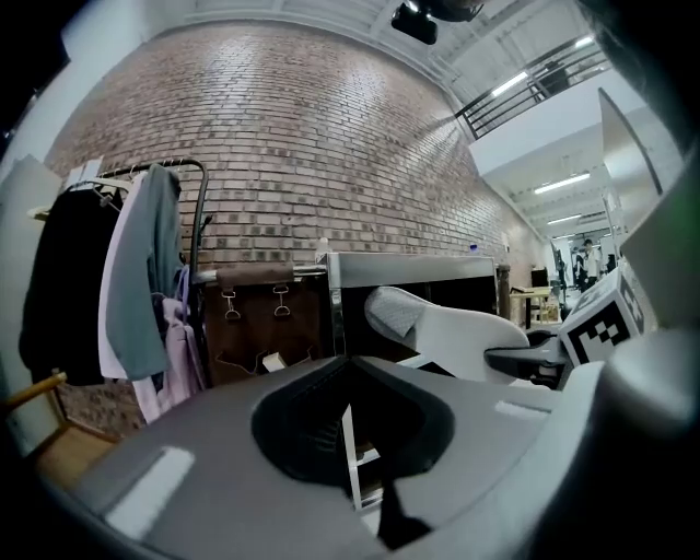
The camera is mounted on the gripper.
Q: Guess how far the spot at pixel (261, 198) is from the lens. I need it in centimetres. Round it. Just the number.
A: 72
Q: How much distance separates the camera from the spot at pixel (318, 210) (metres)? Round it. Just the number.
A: 0.84
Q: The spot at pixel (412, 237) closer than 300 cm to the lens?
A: yes
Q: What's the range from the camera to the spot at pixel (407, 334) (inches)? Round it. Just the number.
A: 12
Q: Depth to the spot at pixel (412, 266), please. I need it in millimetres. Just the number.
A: 415
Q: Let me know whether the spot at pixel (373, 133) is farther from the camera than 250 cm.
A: no
